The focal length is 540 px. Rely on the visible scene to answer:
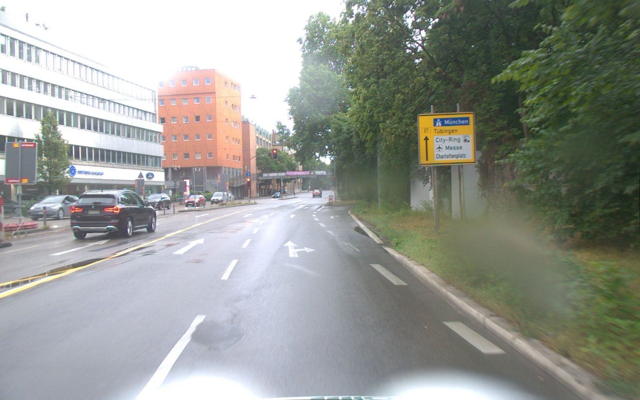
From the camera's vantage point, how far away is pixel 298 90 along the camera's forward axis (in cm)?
7855

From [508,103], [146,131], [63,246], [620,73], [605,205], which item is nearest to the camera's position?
[620,73]

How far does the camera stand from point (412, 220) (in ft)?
80.6

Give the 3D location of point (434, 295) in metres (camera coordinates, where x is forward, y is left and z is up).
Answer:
(8.68, -1.76, -1.52)

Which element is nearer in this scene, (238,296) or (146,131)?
(238,296)

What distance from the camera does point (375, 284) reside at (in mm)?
9715

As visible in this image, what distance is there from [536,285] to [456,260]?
329 cm

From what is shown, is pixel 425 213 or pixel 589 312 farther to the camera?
pixel 425 213

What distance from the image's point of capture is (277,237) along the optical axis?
19.4 metres

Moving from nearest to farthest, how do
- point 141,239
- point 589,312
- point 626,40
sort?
point 589,312 → point 626,40 → point 141,239

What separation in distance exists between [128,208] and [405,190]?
2430 cm

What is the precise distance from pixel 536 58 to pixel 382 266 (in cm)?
569

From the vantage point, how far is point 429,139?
16.3 meters

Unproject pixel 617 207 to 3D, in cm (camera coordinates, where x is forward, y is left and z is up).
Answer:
(1044, -566, -19)

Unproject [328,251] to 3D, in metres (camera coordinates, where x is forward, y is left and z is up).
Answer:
(15.15, -0.10, -1.48)

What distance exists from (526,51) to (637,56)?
1.52 meters

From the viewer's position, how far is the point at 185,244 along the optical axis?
16.1m

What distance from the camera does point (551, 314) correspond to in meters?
6.02

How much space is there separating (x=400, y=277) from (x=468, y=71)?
11479 mm

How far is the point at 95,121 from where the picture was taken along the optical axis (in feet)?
222

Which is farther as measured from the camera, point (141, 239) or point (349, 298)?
point (141, 239)

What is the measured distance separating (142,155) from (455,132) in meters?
69.3

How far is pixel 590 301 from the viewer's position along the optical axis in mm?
4934
